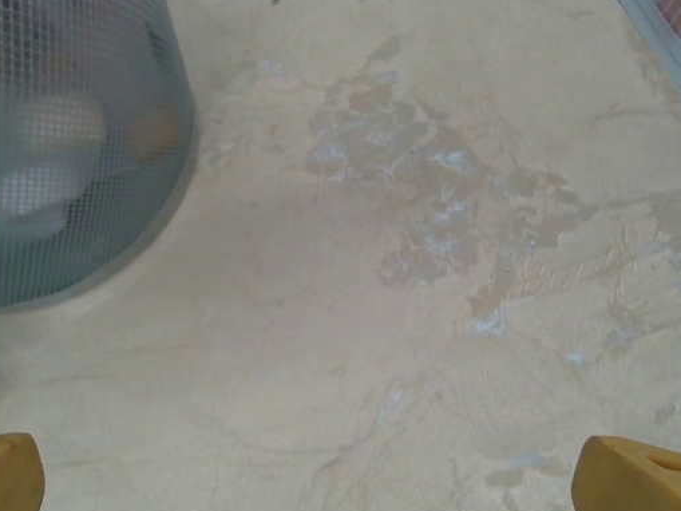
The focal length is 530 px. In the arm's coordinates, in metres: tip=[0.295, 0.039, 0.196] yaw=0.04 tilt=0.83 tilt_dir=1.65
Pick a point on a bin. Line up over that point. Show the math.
Bin: at (26, 127)
Spot straight below the gripper: (325, 467)
Offset right in the image ≈ -0.104 m
Offset up in the image ≈ 0.112 m
Image right, in the arm's axes = (cos(yaw), sin(yaw)) = (cos(0.04), sin(0.04)) = (0.999, 0.040)
Image up, in the arm's axes = (-sin(yaw), cos(yaw)) = (-0.040, 0.999)
Move = offset right × image right + offset up × image up = -0.104 × (0.999, 0.040) + 0.112 × (-0.040, 0.999) = (-0.108, 0.108) m
Target = tip + move = (0.295, 0.039) + (-0.108, 0.108) = (0.187, 0.147) m
Distance to move = √((-0.108)² + 0.108²) = 0.153 m
Lined up before moving (within 0.02 m)? 0.153 ≥ 0.02, so no
